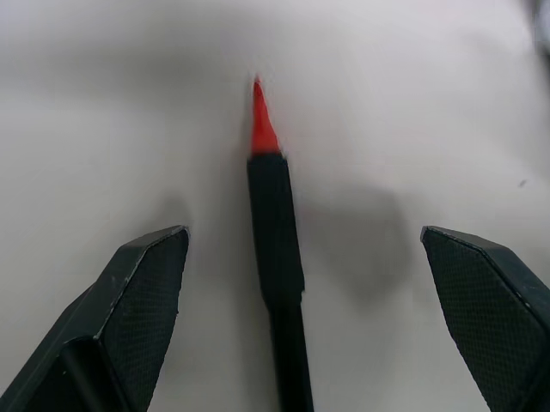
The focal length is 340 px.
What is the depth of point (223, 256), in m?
0.101
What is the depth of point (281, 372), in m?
0.097
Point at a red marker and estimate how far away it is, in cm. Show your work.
Location: (275, 215)
Edge pixels: (255, 250), (297, 244)
Span in the image = sqrt((297 - 255)**2 + (250 - 244)**2) = 42 px
True span ~ 1.3 cm
Depth = focal length * true span / span in the image = 340 * 1.3 / 42 = 10.5 cm
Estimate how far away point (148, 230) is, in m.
0.101
